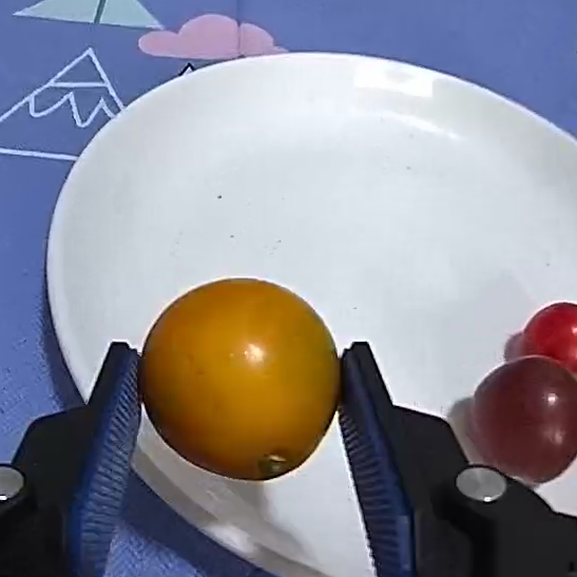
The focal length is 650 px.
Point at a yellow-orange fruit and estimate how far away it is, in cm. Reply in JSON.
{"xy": [241, 373], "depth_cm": 10.3}
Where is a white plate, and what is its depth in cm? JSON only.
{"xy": [352, 139], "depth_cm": 30.3}
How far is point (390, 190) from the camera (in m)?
0.289
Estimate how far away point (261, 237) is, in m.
0.256
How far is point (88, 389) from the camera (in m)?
0.163
